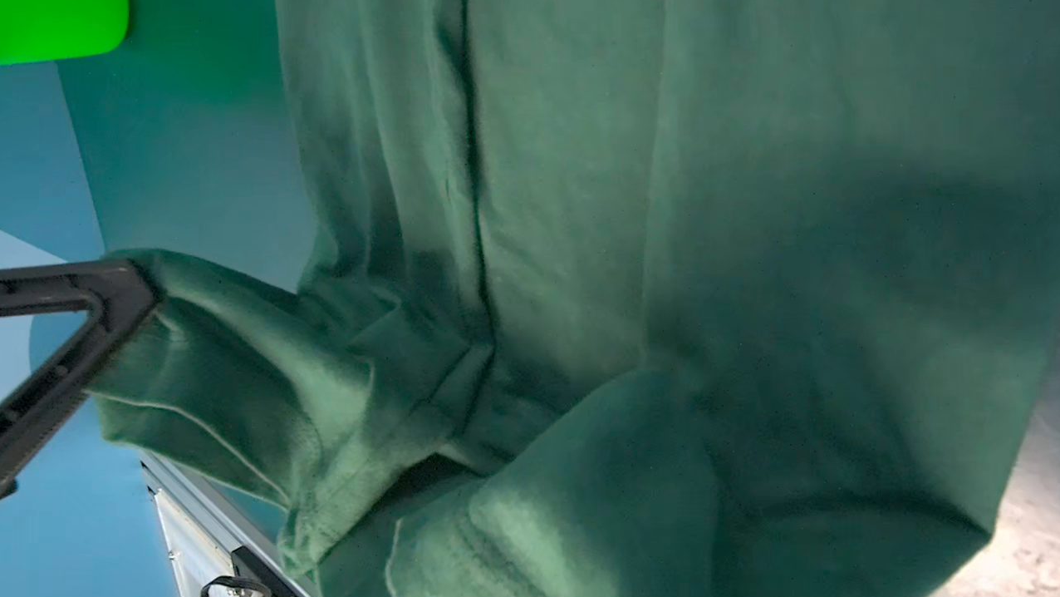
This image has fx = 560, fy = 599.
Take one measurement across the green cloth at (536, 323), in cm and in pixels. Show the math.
True size ≈ 22.8 cm
Opposite edges: (151, 323), (1056, 323)
Size in the image = 1056 - 151 = 905 px
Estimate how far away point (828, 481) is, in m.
0.14
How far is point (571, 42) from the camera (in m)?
0.14
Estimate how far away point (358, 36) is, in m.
0.19
